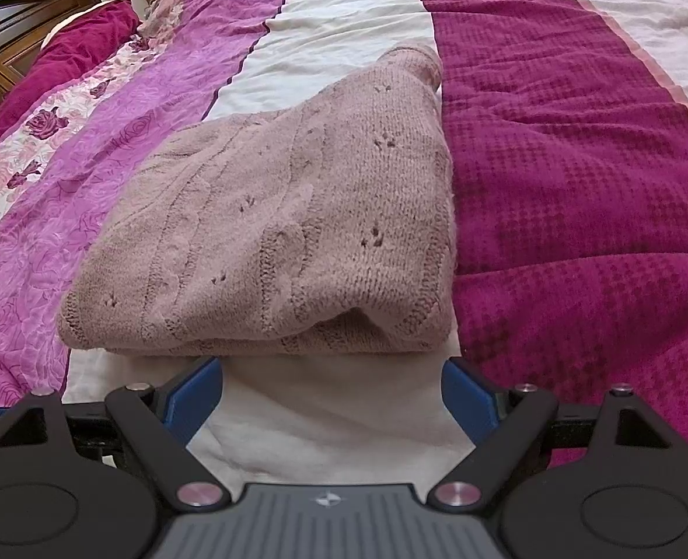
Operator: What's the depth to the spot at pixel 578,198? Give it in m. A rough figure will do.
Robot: It's 0.21 m away.
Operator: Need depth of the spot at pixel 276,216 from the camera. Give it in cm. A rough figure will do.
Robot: It's 20 cm away.
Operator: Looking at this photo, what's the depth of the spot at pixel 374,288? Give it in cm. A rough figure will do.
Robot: The spot at pixel 374,288 sits about 16 cm away.
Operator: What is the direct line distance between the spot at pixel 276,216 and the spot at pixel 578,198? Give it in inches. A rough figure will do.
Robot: Approximately 6 in.
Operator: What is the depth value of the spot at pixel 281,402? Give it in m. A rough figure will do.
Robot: It's about 0.21 m away.
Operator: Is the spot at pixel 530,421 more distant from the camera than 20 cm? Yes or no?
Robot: no
